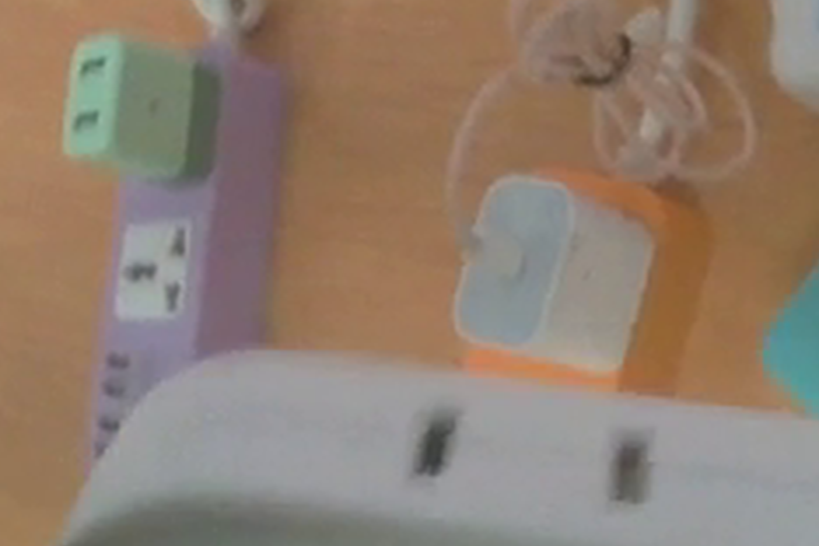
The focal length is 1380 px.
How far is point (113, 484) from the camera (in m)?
0.09
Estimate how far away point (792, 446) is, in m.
0.09
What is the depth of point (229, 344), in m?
0.47
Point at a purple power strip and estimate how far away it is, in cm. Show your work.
Location: (194, 243)
Edge pixels: (112, 245), (268, 266)
Apparent size = √((268 − 112)² + (266 − 245)²) = 157 px
Real size ≈ 5.7 cm
Distance = focal length × real size / apparent size = 1380 × 5.7 / 157 = 50.1 cm
